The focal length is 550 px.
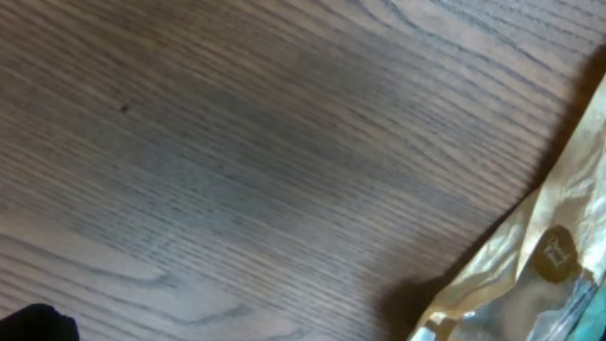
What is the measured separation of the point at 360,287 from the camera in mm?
259

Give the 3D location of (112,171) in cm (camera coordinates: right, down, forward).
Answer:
(-8.3, 0.0, 24.5)

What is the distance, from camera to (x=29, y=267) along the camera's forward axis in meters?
0.26

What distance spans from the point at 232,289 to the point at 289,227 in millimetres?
42

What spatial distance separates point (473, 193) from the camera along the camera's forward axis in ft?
0.79

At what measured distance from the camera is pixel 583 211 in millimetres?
209

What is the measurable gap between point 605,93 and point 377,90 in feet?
0.30

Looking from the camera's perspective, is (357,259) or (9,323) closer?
(9,323)

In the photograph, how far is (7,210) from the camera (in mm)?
253

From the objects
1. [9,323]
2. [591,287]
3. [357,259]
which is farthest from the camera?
[357,259]

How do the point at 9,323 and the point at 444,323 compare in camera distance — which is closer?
the point at 9,323

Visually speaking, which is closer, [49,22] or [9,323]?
[9,323]

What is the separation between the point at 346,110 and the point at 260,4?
5.6cm

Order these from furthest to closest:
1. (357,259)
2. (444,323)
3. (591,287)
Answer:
1. (357,259)
2. (444,323)
3. (591,287)

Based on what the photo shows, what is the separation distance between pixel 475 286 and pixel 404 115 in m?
0.08

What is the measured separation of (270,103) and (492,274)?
0.12 meters

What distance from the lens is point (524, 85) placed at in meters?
0.23

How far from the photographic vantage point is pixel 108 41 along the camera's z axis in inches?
8.91

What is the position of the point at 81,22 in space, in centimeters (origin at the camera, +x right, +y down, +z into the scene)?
(-9.0, -6.0, 22.4)

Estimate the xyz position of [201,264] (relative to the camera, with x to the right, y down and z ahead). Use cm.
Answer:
(-4.6, 4.3, 25.8)

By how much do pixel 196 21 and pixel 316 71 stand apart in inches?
2.08

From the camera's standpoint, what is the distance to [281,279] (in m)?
0.26

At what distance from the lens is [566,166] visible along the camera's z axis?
0.22 metres
